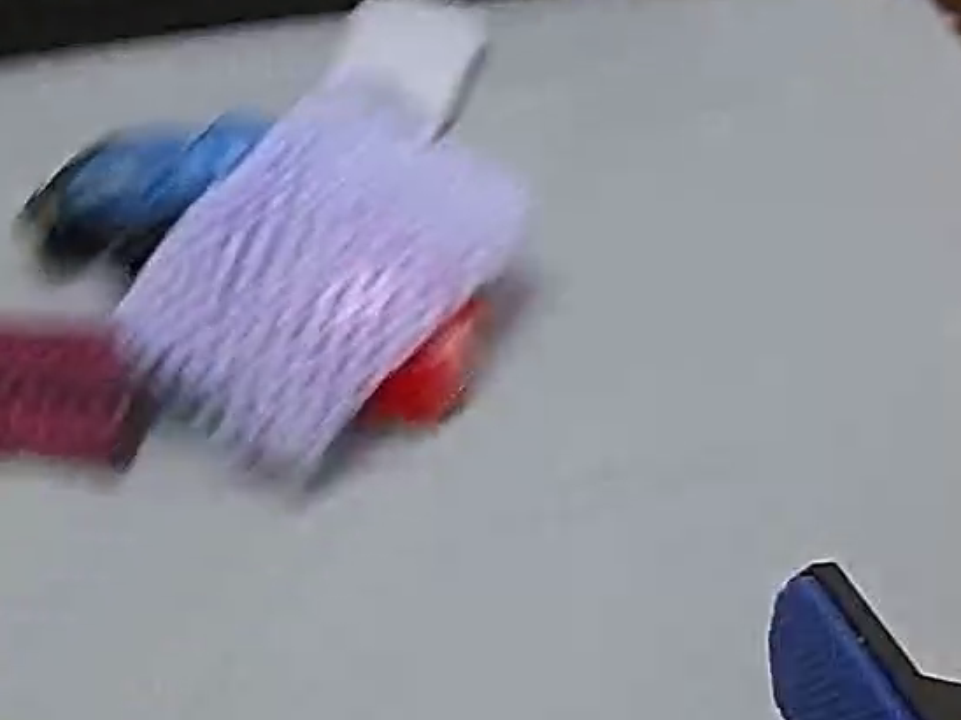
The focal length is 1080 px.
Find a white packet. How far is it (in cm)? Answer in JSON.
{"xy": [418, 46], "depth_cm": 47.2}
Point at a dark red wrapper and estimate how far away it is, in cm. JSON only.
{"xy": [32, 386], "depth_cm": 36.0}
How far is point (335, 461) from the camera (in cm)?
35.4
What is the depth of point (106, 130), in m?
0.492
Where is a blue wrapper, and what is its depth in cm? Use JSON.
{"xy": [139, 177], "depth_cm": 38.0}
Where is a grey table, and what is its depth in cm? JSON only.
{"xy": [463, 717], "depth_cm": 28.7}
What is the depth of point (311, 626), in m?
0.312
